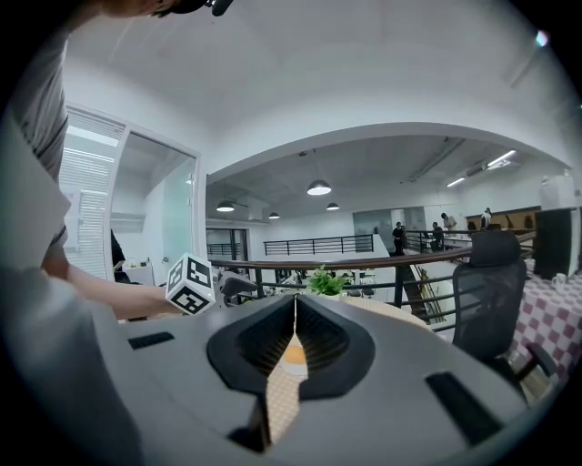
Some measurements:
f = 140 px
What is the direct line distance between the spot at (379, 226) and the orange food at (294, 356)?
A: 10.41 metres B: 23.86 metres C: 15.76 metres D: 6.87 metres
D
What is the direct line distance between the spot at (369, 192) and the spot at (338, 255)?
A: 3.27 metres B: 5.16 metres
A
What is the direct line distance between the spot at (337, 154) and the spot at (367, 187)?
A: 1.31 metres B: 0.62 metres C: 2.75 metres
C
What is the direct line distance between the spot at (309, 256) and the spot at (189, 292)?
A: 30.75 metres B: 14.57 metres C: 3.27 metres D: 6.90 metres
D
